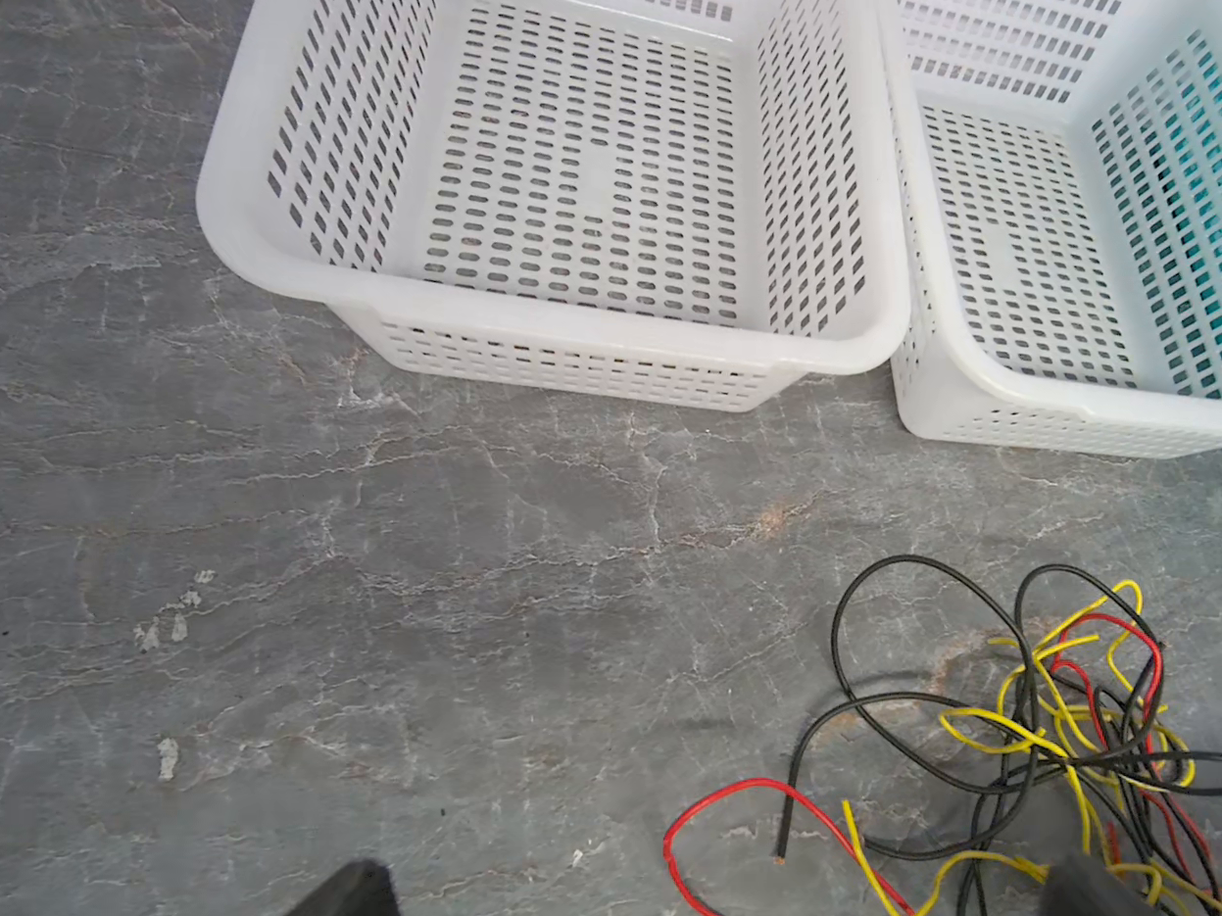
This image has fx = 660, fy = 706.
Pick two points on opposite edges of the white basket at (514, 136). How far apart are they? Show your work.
Actual size: about 27.0 cm
Edge pixels: (200, 178), (896, 178)
Size in the image = 896 - 200 = 696 px
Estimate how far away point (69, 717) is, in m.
0.252
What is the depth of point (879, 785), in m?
0.315
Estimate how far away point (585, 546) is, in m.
0.321
